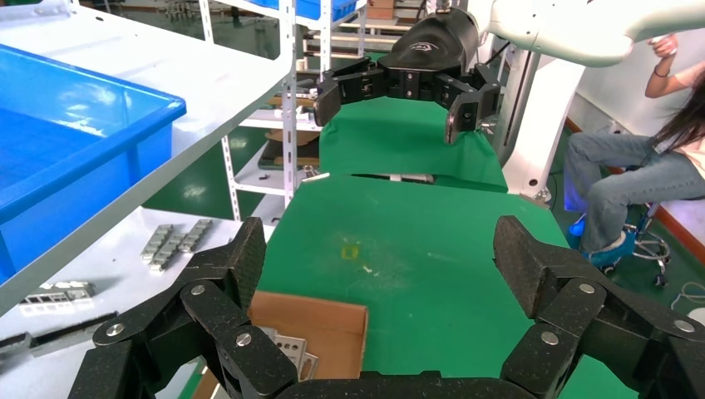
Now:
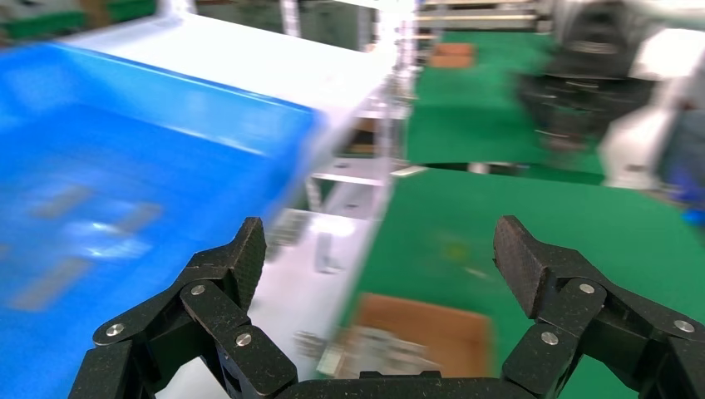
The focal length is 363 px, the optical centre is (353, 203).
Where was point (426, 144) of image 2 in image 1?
[343, 155]
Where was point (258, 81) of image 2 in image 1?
[144, 76]
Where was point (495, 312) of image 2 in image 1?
[382, 305]
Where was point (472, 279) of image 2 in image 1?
[364, 276]
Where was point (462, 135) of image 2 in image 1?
[377, 147]
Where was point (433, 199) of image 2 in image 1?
[336, 203]
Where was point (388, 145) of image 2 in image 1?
[294, 152]
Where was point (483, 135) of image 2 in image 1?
[396, 149]
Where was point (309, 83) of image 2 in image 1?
[201, 82]
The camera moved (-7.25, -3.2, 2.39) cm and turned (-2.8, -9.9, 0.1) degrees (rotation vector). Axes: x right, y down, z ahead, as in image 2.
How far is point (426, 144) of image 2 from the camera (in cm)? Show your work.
Same point in image 1: (343, 155)
Lens distortion: small
Without the rotation = (343, 155) rotated by (2.8, 9.9, -0.1) degrees = (406, 136)
Parallax in x = 406 - 426 = -20 px
Pixels from centre = 406 - 353 = 53 px
Depth = (focal length * move right - pixels from centre * move ahead) / parallax = (363 * (-7.25) - 53 * 2.39) / (-20) = (-2631.75 - 126.67) / (-20) = -2758.42 / (-20) = 137.9 cm
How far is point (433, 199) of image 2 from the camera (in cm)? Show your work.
Same point in image 1: (336, 203)
Lens distortion: small
Without the rotation = (336, 203) rotated by (2.8, 9.9, -0.1) degrees = (399, 185)
Parallax in x = 399 - 433 = -34 px
Pixels from centre = 399 - 353 = 46 px
Depth = (focal length * move right - pixels from centre * move ahead) / parallax = (363 * (-7.25) - 46 * 2.39) / (-34) = (-2631.75 - 109.94) / (-34) = -2741.69 / (-34) = 80.6 cm
